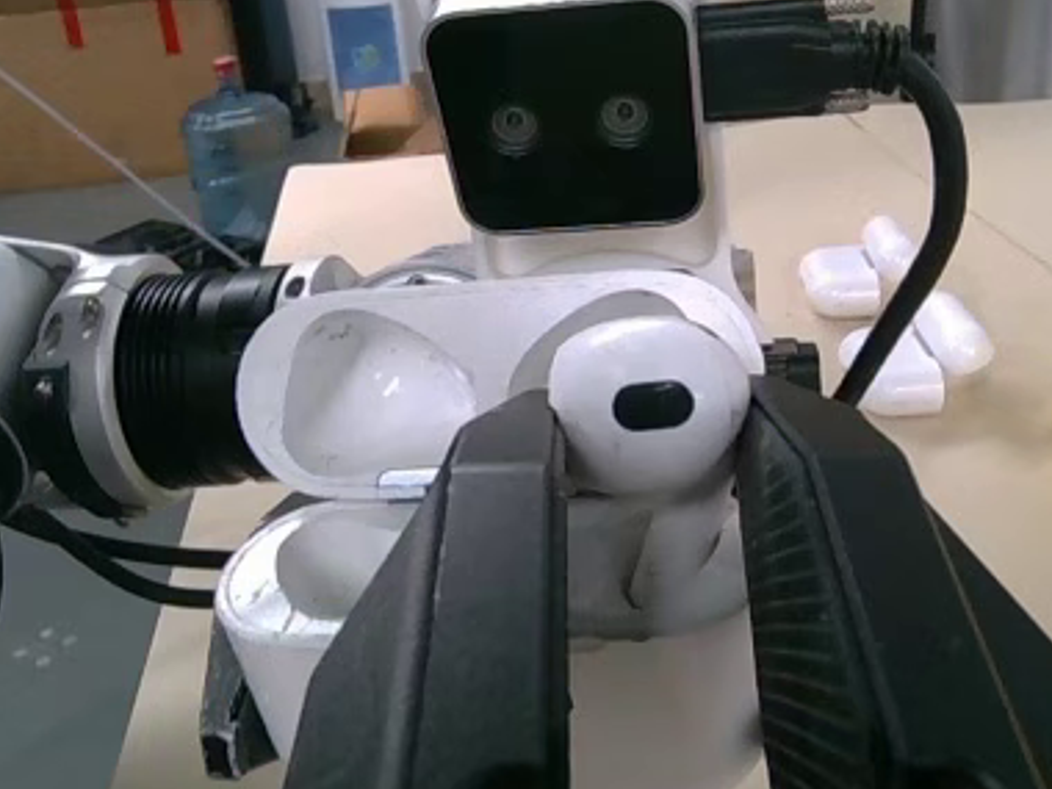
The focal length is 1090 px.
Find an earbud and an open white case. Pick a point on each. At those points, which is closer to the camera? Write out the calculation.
Earbud: at (643, 405), depth ≈ 9.6 cm
Open white case: at (366, 394), depth ≈ 14.7 cm
Compare the depths: 9.6 < 14.7
Answer: earbud
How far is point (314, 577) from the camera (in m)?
0.120
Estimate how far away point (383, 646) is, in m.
0.065
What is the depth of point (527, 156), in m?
0.162
